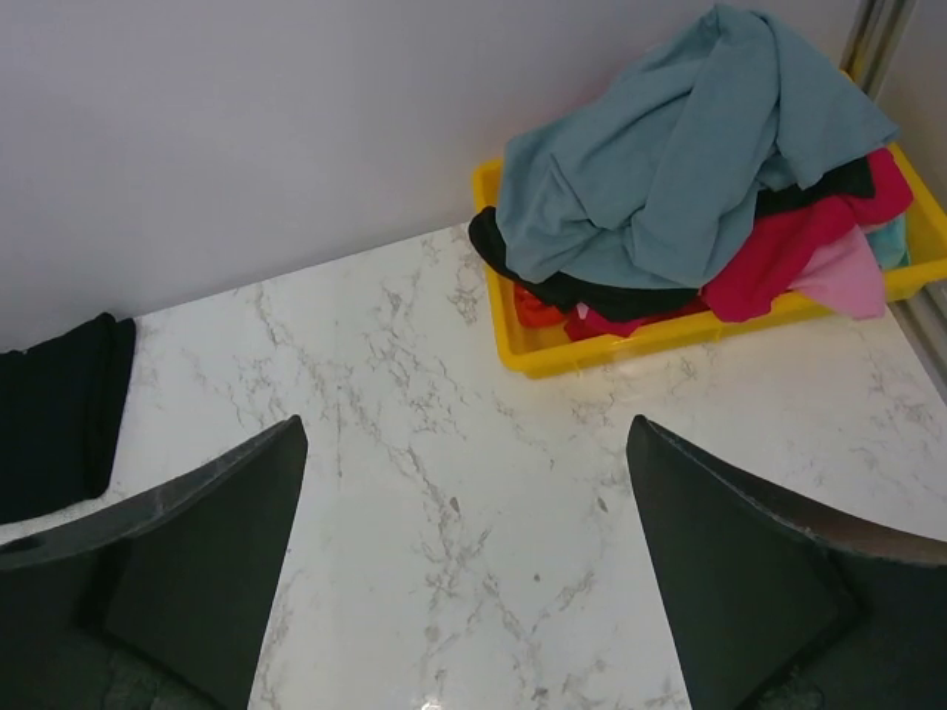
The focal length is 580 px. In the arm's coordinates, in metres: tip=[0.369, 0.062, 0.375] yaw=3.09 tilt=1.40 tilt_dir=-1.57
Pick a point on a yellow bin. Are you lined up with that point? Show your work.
Yellow bin: pixel (521, 343)
Where the gripper would land, going straight down: (593, 606)
Error right in the image ≈ -0.039 m
Error up in the image ≈ 0.228 m
Image right, in the arm's axes = (cos(yaw), sin(yaw)) = (cos(3.09), sin(3.09)) = (-0.999, 0.052)
Image up, in the arm's axes = (-sin(yaw), cos(yaw)) = (-0.052, -0.999)
Move = error right × image right + error up × image up = -0.039 × (-0.999, 0.052) + 0.228 × (-0.052, -0.999) = (0.027, -0.230) m
Target = tip + move = (0.369, 0.062) + (0.027, -0.230) = (0.396, -0.168) m
Distance to move = √(0.027² + (-0.230)²) = 0.232 m
Lined up (within 0.02 m)? 0.232 ≥ 0.02, so no
